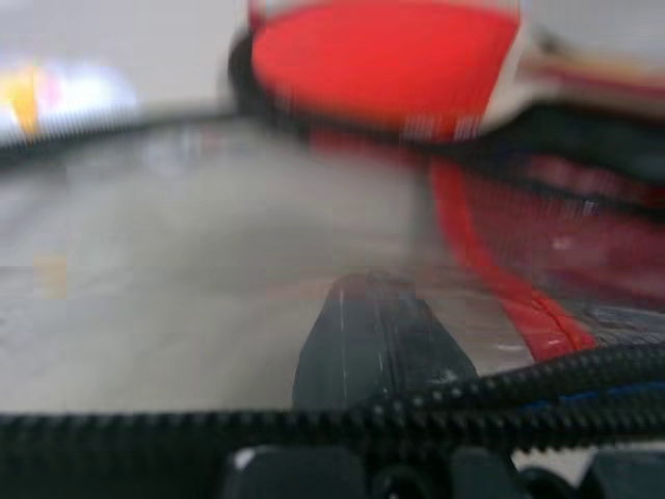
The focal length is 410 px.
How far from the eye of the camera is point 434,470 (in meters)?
0.06

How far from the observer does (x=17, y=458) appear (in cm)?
5.4

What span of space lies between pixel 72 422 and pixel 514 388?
7.3 cm

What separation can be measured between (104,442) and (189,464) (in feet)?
0.04

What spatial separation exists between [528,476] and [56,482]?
0.06 meters

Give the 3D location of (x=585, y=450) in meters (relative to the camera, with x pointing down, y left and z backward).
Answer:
(0.034, -0.044, -0.070)

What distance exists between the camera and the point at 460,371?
0.236 feet

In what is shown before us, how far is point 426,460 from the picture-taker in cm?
6.2

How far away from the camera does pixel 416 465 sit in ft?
0.20

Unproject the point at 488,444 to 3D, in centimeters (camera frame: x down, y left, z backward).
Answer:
(2.9, -2.4, -6.3)

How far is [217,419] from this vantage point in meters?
0.06

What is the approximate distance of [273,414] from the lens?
0.07m

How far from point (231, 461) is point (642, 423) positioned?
0.07 meters

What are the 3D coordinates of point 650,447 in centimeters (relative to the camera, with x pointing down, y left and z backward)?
(3.3, -5.5, -7.0)

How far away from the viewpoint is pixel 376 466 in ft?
0.20

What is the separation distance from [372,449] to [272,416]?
0.054 feet

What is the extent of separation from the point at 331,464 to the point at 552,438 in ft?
0.14

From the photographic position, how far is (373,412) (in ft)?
0.21
